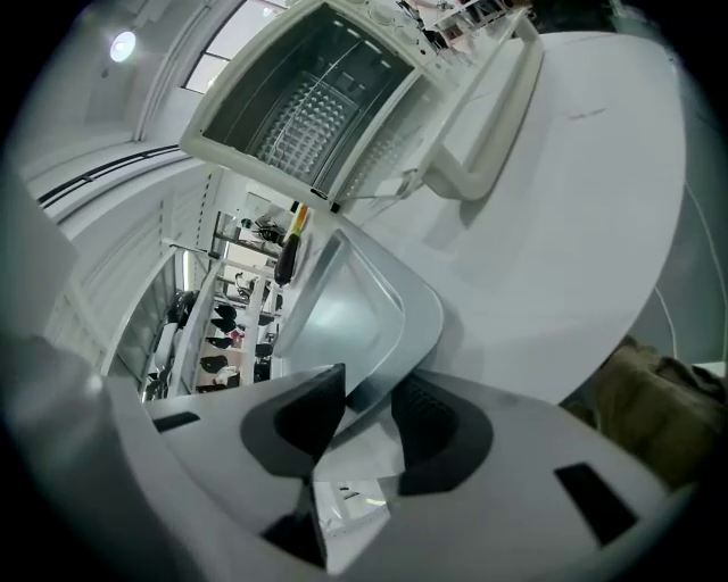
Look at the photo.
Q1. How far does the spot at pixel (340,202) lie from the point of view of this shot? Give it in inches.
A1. 11.8 in.

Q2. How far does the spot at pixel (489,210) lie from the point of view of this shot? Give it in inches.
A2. 3.4 in.

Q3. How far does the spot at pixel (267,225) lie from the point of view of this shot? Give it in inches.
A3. 138.6 in.

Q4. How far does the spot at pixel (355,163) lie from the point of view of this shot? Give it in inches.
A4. 9.4 in.

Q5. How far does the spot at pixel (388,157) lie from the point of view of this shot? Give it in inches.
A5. 8.3 in.

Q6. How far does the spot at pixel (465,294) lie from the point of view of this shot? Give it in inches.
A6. 3.5 in.

